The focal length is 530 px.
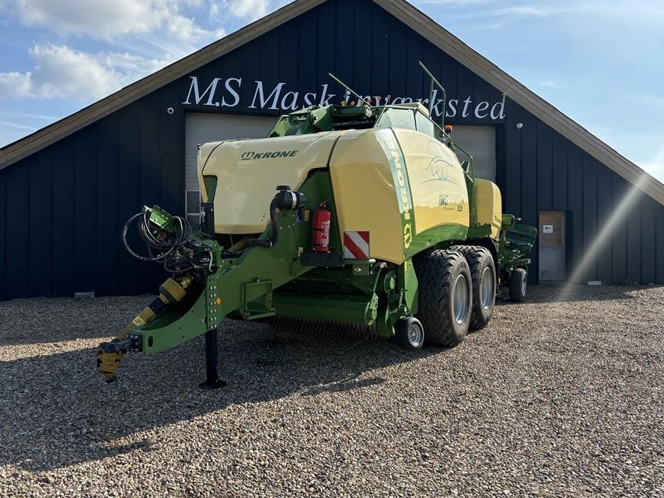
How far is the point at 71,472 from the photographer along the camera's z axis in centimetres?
337

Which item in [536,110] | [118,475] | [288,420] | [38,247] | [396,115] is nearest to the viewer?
[118,475]

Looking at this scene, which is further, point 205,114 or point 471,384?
point 205,114

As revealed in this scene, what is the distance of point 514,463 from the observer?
3524 millimetres

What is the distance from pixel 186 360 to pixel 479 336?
386 centimetres

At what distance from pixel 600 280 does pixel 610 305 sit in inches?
133

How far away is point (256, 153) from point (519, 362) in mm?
3727

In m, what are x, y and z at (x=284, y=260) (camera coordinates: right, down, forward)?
(-0.46, 0.10, 5.11)

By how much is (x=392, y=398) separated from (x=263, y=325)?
336 cm

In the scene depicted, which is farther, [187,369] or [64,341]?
[64,341]

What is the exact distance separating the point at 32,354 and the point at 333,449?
171 inches

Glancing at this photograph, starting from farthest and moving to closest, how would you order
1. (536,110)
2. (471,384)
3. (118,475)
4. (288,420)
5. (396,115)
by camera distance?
1. (536,110)
2. (396,115)
3. (471,384)
4. (288,420)
5. (118,475)

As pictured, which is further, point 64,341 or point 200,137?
point 200,137

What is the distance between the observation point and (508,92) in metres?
12.6

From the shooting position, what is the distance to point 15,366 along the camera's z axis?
18.9 ft

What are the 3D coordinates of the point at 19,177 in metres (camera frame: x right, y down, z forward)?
(-5.94, -1.37, 10.18)

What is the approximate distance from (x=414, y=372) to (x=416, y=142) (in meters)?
2.56

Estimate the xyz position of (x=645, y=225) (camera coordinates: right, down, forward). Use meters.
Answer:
(7.88, -0.60, 13.29)

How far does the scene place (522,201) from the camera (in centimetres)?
1293

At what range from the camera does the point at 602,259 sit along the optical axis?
43.4 ft

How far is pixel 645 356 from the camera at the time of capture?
6.28 m

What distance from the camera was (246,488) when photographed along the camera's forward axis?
10.5ft

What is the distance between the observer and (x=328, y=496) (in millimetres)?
3103
